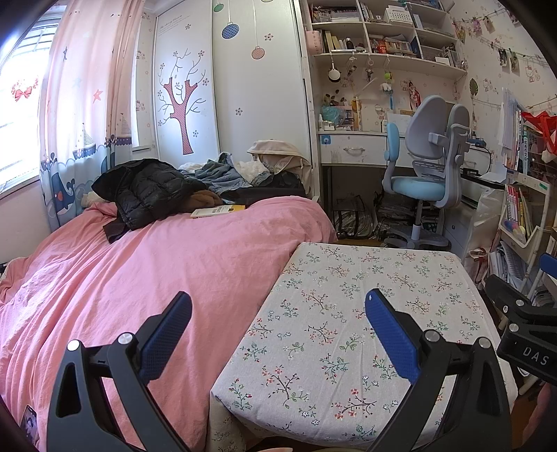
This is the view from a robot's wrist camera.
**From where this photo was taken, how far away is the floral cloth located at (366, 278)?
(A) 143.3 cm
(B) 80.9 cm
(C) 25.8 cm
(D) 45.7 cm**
D

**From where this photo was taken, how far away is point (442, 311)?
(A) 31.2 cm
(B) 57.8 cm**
A

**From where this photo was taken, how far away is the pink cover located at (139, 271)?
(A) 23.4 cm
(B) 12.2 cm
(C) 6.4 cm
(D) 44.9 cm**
D

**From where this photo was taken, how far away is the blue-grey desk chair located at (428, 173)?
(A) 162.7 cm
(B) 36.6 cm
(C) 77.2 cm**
C

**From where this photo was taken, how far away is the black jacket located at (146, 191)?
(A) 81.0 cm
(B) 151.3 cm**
A

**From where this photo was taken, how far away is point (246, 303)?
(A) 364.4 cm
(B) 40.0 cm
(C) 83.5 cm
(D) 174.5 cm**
B

